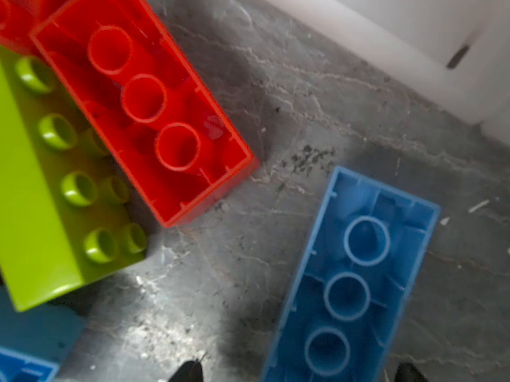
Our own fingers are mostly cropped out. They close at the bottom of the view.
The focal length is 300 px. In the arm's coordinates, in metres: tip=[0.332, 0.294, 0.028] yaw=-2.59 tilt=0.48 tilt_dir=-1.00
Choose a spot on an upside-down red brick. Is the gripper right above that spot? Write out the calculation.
Upside-down red brick: at (142, 95)
Where the gripper would land: (296, 376)
Offset right in the image ≈ -0.045 m
Offset up in the image ≈ 0.080 m
Image right, in the arm's axes = (cos(yaw), sin(yaw)) = (cos(-2.59), sin(-2.59)) = (-0.852, -0.524)
Image up, in the arm's axes = (-sin(yaw), cos(yaw)) = (0.524, -0.852)
Move = offset right × image right + offset up × image up = -0.045 × (-0.852, -0.524) + 0.080 × (0.524, -0.852) = (0.080, -0.045) m
New position = tip + move = (0.332, 0.294) + (0.080, -0.045) = (0.412, 0.249) m
Length of the move = √(0.080² + (-0.045)²) = 0.092 m
Lined up (within 0.02 m)? 0.092 ≥ 0.02, so no
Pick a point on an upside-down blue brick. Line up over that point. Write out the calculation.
Upside-down blue brick: at (347, 293)
Where the gripper would land: (296, 376)
Offset right in the image ≈ 0.016 m
Offset up in the image ≈ 0.024 m
Image right, in the arm's axes = (cos(yaw), sin(yaw)) = (cos(-2.59), sin(-2.59)) = (-0.852, -0.524)
Image up, in the arm's axes = (-sin(yaw), cos(yaw)) = (0.524, -0.852)
Move = offset right × image right + offset up × image up = 0.016 × (-0.852, -0.524) + 0.024 × (0.524, -0.852) = (-0.001, -0.029) m
New position = tip + move = (0.332, 0.294) + (-0.001, -0.029) = (0.331, 0.265) m
Length of the move = √((-0.001)² + (-0.029)²) = 0.029 m
Lined up already (within 0.02 m)? 0.029 ≥ 0.02, so no
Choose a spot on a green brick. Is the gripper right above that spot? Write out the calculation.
Green brick: at (30, 171)
Where the gripper would land: (296, 376)
Offset right in the image ≈ -0.068 m
Offset up in the image ≈ 0.058 m
Image right, in the arm's axes = (cos(yaw), sin(yaw)) = (cos(-2.59), sin(-2.59)) = (-0.852, -0.524)
Image up, in the arm's axes = (-sin(yaw), cos(yaw)) = (0.524, -0.852)
Move = offset right × image right + offset up × image up = -0.068 × (-0.852, -0.524) + 0.058 × (0.524, -0.852) = (0.088, -0.014) m
New position = tip + move = (0.332, 0.294) + (0.088, -0.014) = (0.420, 0.280) m
Length of the move = √(0.088² + (-0.014)²) = 0.089 m
Lined up (within 0.02 m)? 0.089 ≥ 0.02, so no
